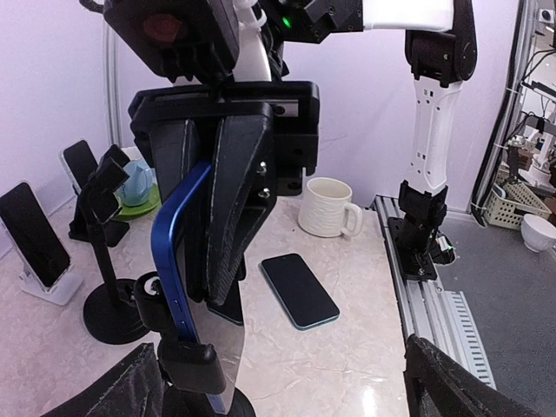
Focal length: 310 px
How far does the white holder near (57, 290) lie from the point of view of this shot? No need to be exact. approximately 0.38 m
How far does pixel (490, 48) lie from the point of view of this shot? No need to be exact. approximately 0.53 m
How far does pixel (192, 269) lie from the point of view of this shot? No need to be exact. approximately 0.11 m
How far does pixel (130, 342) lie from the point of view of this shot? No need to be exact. approximately 0.34 m
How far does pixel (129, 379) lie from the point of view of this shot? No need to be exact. approximately 0.07 m
